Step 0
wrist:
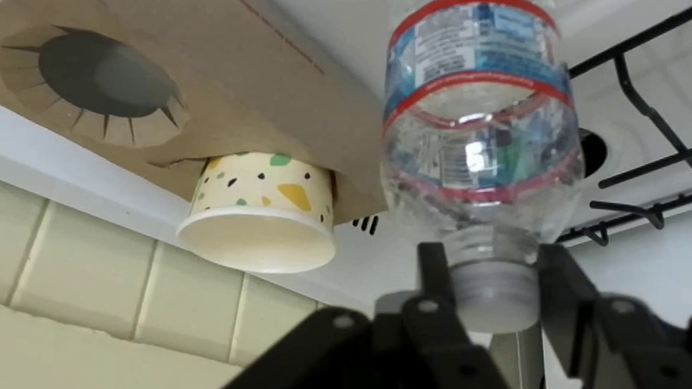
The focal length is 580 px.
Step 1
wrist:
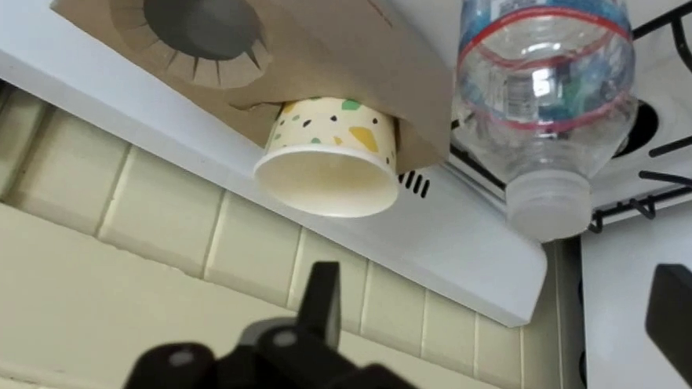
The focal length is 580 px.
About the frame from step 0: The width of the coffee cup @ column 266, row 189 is 7.8 centimeters.
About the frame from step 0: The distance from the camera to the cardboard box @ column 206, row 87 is 26.7 centimeters.
